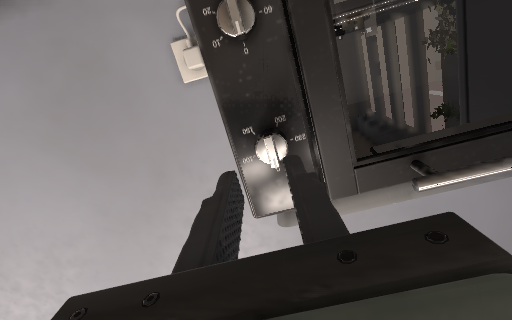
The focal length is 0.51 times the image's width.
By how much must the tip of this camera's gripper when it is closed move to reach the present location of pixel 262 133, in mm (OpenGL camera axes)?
(1, 37, -57)

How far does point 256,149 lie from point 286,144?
27 millimetres

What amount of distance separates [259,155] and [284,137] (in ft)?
0.090

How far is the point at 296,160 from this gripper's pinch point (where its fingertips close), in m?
0.031

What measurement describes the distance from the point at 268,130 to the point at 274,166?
1.32 inches

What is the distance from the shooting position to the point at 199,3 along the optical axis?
21.8 cm

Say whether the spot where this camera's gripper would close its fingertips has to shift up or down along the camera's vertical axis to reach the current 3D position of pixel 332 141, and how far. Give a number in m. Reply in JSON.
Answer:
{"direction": "up", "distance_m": 0.030}

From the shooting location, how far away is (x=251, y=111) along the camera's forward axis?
9.64 inches

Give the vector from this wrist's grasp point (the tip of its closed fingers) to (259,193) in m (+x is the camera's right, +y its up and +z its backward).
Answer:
(-0.001, -0.020, -0.086)

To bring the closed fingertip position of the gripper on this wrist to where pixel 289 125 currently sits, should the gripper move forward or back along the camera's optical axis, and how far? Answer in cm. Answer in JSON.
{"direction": "forward", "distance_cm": 6.3}

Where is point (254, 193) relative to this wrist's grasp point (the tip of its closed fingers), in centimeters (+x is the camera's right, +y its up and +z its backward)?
(-0.6, -2.0, -8.6)

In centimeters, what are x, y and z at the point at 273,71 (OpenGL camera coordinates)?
(1.5, 7.6, -23.3)

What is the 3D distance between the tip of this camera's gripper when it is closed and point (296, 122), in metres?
0.084

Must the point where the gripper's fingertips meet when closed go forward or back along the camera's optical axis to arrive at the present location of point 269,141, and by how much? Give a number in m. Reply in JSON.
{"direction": "forward", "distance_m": 0.042}

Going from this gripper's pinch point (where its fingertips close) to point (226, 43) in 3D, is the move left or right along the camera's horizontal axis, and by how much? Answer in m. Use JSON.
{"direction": "left", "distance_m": 0.030}

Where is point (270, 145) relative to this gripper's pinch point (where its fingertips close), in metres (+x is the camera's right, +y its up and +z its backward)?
(0.007, 0.026, -0.044)

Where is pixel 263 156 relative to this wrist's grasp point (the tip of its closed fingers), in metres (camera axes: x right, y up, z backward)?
(0.002, 0.016, -0.058)

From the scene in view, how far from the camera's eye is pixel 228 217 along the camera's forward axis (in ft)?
0.429

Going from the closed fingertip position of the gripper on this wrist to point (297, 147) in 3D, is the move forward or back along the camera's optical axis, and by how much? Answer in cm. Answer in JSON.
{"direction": "forward", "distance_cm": 6.9}

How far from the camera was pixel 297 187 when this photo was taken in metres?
0.132
